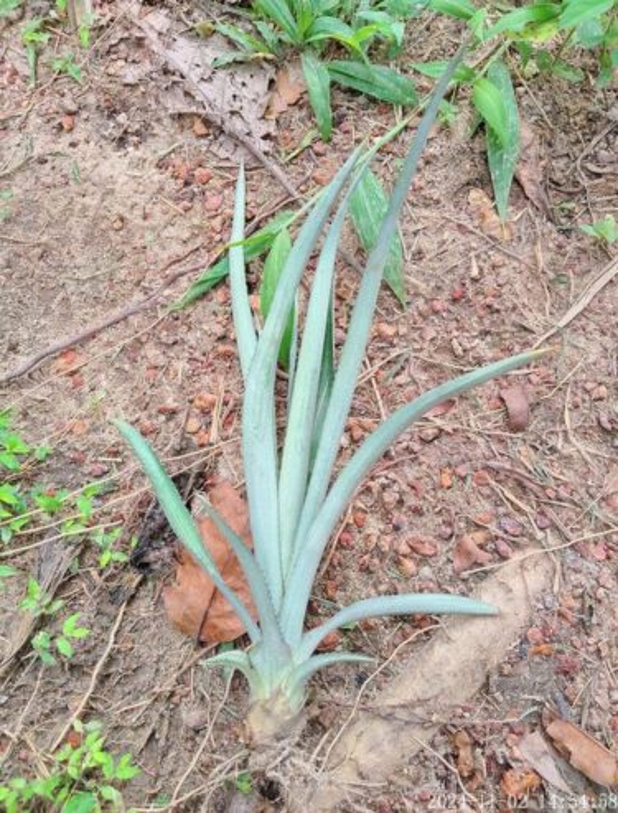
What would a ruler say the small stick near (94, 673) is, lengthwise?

14.1 centimetres

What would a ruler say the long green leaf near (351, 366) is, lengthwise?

42.9 centimetres

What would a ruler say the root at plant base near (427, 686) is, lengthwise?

24.9 centimetres

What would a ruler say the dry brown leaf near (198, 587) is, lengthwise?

11.7 centimetres

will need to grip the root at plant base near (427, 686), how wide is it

4.9 centimetres

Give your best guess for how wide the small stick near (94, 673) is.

0.4 centimetres

